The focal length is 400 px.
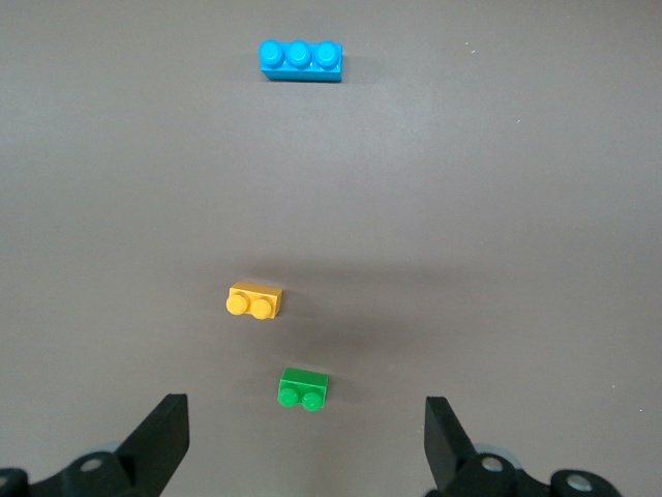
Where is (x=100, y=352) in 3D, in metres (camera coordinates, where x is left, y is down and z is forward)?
(0.339, 0.145, 0.578)

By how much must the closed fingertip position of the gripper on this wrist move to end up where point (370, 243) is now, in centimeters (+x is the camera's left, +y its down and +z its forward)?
(-5.9, -7.4, 36.8)

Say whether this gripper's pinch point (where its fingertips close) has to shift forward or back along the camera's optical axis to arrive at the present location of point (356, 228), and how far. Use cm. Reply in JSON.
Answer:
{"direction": "forward", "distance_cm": 36.6}

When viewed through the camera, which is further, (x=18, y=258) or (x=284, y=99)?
(x=18, y=258)

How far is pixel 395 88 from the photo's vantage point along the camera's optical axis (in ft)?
1.634

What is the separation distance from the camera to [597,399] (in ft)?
1.821

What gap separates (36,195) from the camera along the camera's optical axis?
1.778 ft

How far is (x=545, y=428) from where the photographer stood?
1.857 ft

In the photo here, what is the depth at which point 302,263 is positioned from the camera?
54.1 cm

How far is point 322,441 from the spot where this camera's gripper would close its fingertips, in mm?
473

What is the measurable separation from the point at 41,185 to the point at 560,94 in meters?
0.685

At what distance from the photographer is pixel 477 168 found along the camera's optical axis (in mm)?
510

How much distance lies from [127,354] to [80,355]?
0.072 m

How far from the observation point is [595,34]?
1.565 ft

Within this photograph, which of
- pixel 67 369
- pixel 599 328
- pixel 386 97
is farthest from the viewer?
pixel 67 369

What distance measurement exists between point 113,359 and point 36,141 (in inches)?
12.48

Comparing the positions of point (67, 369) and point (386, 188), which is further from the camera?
point (67, 369)

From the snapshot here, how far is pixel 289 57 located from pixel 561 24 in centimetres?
32.9

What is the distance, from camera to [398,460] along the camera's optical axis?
58.6cm

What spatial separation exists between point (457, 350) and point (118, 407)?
19.81 inches

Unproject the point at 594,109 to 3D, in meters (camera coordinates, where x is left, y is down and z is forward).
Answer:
(-0.322, -0.178, 0.491)

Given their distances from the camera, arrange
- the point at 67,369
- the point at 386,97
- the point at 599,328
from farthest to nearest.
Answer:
the point at 67,369 > the point at 599,328 > the point at 386,97

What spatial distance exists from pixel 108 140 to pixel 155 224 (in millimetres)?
124

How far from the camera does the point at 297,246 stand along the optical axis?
53.8 cm

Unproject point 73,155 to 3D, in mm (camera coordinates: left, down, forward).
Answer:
(348, -130, 530)

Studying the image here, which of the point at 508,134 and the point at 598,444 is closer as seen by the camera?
the point at 508,134

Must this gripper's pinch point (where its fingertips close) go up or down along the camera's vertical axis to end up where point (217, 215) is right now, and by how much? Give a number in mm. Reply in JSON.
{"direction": "up", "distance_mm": 112}
